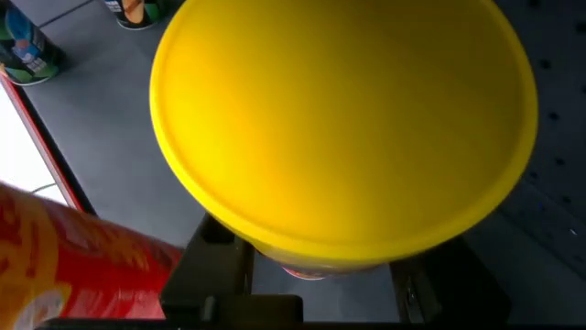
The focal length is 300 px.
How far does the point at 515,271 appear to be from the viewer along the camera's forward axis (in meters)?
0.253

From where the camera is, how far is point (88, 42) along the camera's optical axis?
39.4 centimetres

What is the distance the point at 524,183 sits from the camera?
0.237 m

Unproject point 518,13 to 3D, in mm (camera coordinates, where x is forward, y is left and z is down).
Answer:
(170, -128, -87)

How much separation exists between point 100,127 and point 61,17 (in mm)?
211

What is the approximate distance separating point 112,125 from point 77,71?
10.1cm

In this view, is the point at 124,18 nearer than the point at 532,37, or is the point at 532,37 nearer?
the point at 532,37

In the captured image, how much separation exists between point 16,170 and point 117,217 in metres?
0.137

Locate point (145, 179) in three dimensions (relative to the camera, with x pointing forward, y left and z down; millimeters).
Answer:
(306, 147, 12)

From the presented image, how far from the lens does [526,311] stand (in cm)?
24.2

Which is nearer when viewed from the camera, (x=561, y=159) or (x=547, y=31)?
(x=547, y=31)

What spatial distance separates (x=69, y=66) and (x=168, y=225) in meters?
0.257

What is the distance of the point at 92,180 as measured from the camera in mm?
308

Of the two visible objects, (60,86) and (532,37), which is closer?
(532,37)

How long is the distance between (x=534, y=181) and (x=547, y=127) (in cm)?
5.2

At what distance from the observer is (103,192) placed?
0.989 ft

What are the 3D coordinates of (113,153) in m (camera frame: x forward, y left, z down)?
(0.320, 0.188, -0.015)

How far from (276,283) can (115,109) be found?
0.866ft

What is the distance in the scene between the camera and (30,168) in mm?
322

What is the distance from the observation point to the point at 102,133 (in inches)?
13.04

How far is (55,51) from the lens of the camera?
0.366 meters

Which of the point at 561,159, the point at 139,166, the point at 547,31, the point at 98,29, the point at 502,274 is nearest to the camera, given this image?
the point at 547,31

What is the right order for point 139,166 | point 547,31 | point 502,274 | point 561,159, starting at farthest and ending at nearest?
point 139,166
point 502,274
point 561,159
point 547,31
